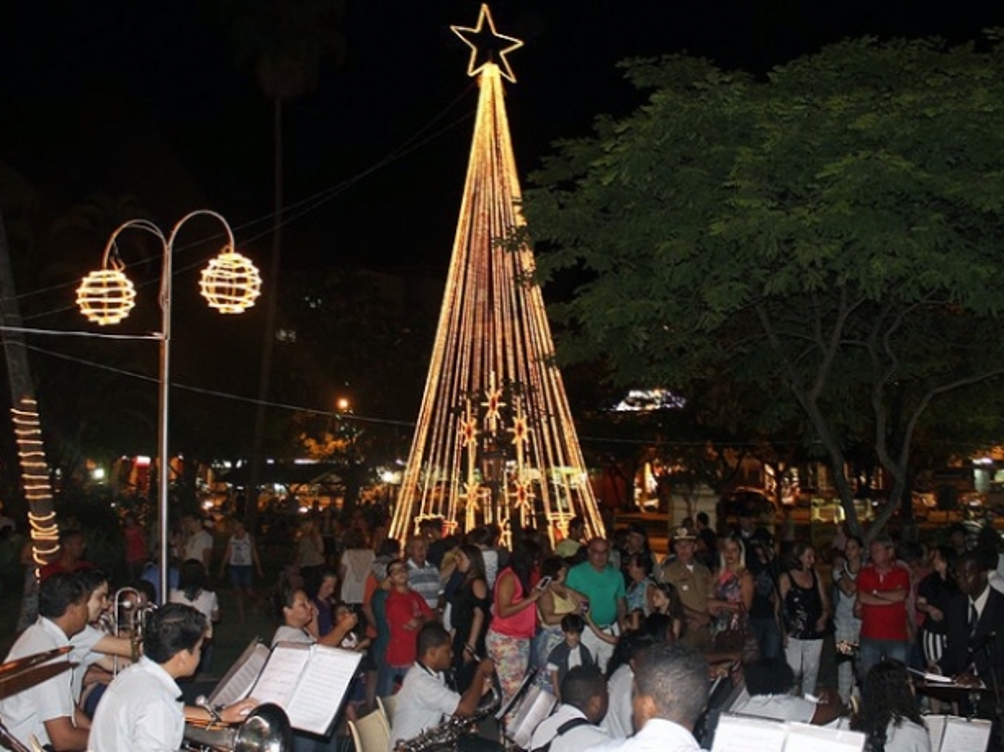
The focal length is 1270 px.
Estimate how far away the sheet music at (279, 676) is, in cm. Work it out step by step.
Endpoints: (294, 643), (265, 703)
Physical size ≈ 32.0 cm
Apparent size = √((294 - 265)² + (703 - 643)²) = 67 px
Distance = focal length × physical size / apparent size = 1270 × 32.0 / 67 = 606.6 cm
